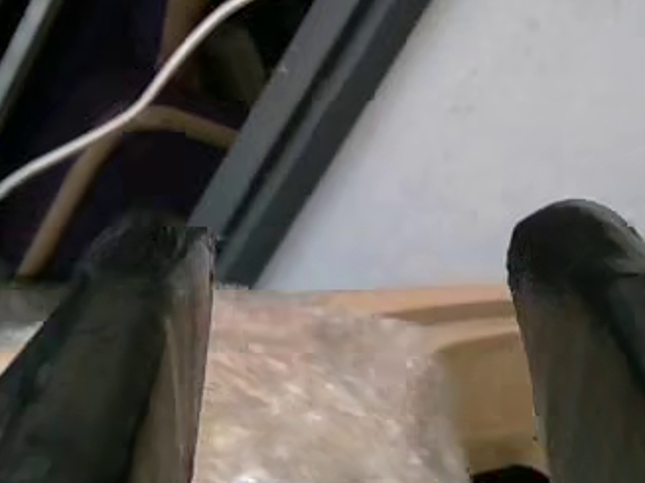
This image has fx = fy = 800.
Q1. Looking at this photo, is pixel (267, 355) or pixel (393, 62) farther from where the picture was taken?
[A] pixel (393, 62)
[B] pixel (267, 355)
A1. [A]

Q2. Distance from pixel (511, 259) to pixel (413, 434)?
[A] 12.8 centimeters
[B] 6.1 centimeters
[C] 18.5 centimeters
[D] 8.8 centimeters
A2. [A]

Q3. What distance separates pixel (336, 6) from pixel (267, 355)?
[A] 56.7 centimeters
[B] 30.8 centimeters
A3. [A]

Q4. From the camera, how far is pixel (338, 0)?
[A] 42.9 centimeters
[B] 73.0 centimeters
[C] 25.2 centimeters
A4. [B]

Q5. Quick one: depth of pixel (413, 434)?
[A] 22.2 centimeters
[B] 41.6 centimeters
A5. [A]

